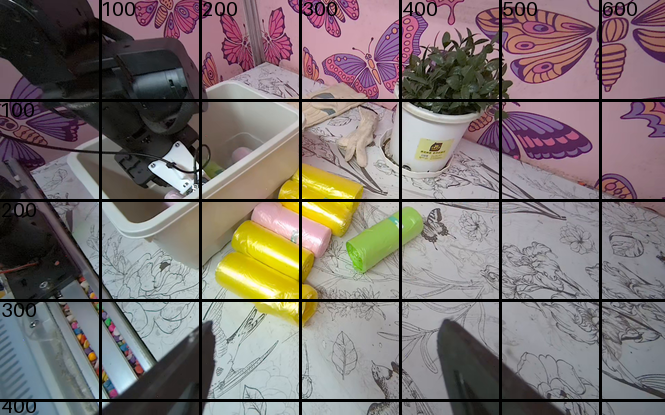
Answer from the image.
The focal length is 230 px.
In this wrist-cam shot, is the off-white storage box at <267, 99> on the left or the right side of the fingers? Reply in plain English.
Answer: Relative to the gripper, the off-white storage box at <267, 99> is on the left.
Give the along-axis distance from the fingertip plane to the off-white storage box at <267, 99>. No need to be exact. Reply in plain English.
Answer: The approach-axis offset between the TCP and the off-white storage box at <267, 99> is 391 millimetres.
